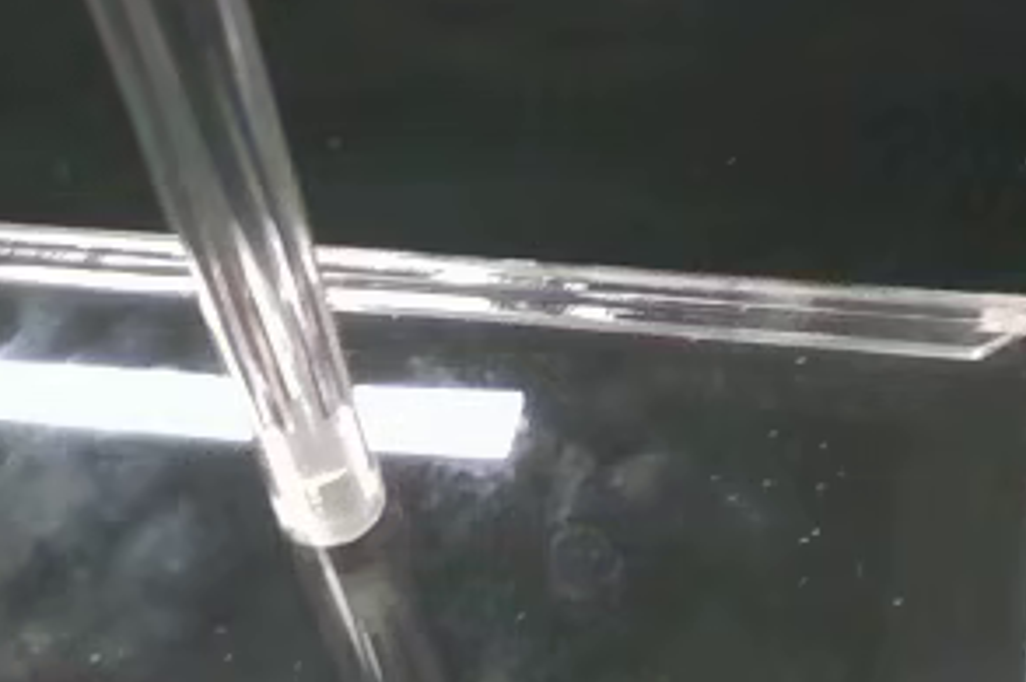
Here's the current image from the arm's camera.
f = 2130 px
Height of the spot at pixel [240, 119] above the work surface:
8.8 cm
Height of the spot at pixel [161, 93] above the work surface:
9.6 cm
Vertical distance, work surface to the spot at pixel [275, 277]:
6.1 cm
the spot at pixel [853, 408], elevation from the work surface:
0.0 cm
